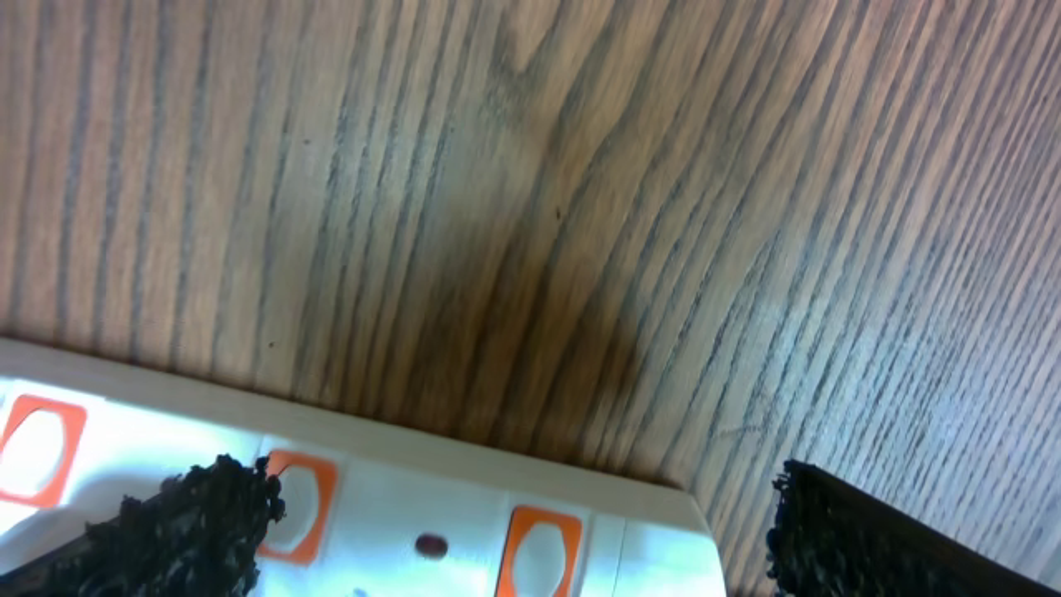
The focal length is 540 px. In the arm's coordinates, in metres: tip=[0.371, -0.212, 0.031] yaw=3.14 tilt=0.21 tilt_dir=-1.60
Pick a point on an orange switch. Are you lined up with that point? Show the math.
Orange switch: at (542, 539)
Spot straight below the gripper: (525, 404)
Gap right in the picture ≈ 0.004 m
Gap up in the picture ≈ -0.021 m
Picture right, in the arm's axes = (cos(yaw), sin(yaw)) = (cos(3.14), sin(3.14)) = (-1.000, 0.002)
Picture up, in the arm's axes = (-sin(yaw), cos(yaw)) = (-0.002, -1.000)
Move = gap right · picture right + gap up · picture up = 0.004 · (-1.000, 0.002) + (-0.021) · (-0.002, -1.000) = (-0.004, 0.021) m
New position = tip + move = (0.371, -0.212) + (-0.004, 0.021) = (0.367, -0.191) m
Distance to move = √((-0.004)² + 0.021²) = 0.021 m
Lined up (within 0.02 m)? 0.021 ≥ 0.02, so no
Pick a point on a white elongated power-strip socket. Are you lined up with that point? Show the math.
White elongated power-strip socket: at (428, 514)
Spot straight below the gripper: (525, 404)
Gap right in the picture ≈ -0.021 m
Gap up in the picture ≈ -0.016 m
Picture right, in the arm's axes = (cos(yaw), sin(yaw)) = (cos(3.14), sin(3.14)) = (-1.000, 0.002)
Picture up, in the arm's axes = (-sin(yaw), cos(yaw)) = (-0.002, -1.000)
Move = gap right · picture right + gap up · picture up = -0.021 · (-1.000, 0.002) + (-0.016) · (-0.002, -1.000) = (0.021, 0.016) m
New position = tip + move = (0.371, -0.212) + (0.021, 0.016) = (0.392, -0.196) m
Distance to move = √(0.021² + 0.016²) = 0.026 m
Lined up (within 0.02 m)? 0.026 ≥ 0.02, so no
